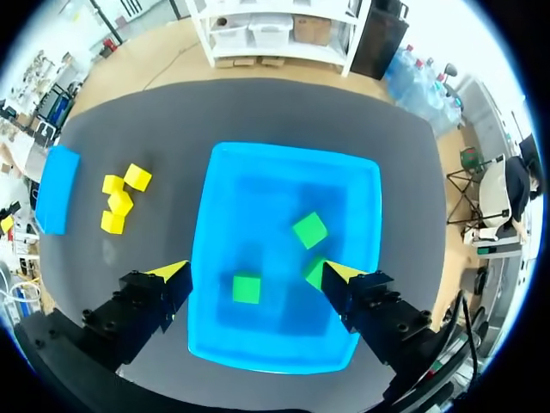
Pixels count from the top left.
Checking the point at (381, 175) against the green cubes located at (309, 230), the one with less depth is the green cubes located at (309, 230).
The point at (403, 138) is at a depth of 24 centimeters.
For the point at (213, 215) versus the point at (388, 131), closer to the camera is the point at (213, 215).
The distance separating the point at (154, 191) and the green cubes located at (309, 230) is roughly 23 centimeters.
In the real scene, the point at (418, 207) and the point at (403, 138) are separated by 12 centimeters, point to point.
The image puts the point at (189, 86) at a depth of 28 centimeters.
